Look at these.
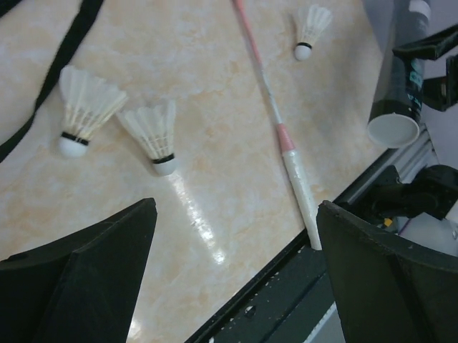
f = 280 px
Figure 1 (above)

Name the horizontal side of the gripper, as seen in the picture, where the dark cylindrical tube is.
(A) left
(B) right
(B) right
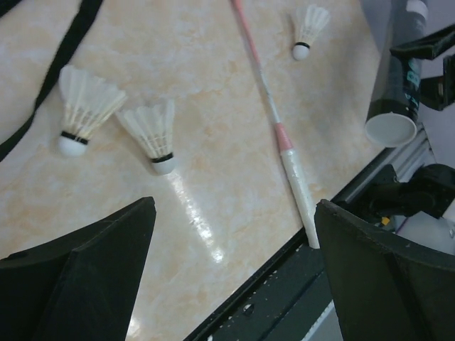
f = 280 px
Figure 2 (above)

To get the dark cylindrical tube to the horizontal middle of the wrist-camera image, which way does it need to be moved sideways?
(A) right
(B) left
(B) left
